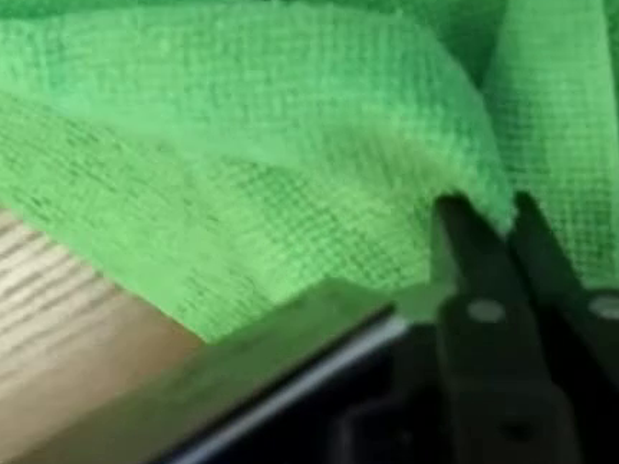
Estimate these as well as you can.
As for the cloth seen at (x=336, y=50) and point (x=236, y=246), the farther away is point (x=236, y=246).
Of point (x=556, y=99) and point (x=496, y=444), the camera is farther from point (x=556, y=99).
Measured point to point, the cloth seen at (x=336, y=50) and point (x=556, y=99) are 3.6 cm apart.
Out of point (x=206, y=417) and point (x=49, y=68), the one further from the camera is point (x=49, y=68).
